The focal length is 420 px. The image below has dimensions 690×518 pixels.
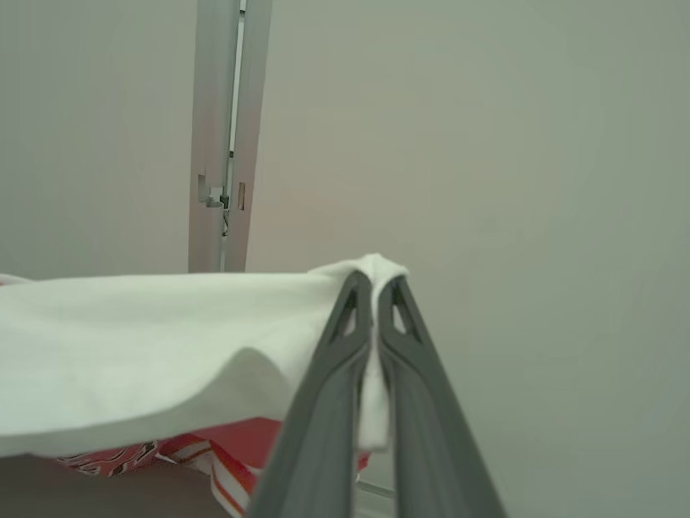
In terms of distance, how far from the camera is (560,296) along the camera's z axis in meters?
0.417

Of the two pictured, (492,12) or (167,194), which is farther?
(167,194)

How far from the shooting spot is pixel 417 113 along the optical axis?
1.279ft

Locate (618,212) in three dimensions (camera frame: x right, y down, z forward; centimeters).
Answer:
(25.7, -4.3, 37.9)

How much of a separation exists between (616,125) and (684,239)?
12.8 centimetres

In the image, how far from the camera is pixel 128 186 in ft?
1.581

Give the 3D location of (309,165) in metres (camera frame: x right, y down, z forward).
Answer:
(-0.036, -0.097, 0.431)

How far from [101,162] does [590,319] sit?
0.560 meters

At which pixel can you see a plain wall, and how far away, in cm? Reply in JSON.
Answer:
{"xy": [581, 199], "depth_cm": 38.2}

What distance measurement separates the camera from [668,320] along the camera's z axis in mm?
401

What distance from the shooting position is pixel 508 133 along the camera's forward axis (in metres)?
0.378

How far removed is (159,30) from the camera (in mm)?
421

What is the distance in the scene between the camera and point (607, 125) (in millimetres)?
358

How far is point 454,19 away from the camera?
0.360m

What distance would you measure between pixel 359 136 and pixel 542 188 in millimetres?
182

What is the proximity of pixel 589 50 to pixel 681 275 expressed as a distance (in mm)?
230

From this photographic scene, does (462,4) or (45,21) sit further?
(45,21)

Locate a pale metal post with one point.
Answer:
[225,114]
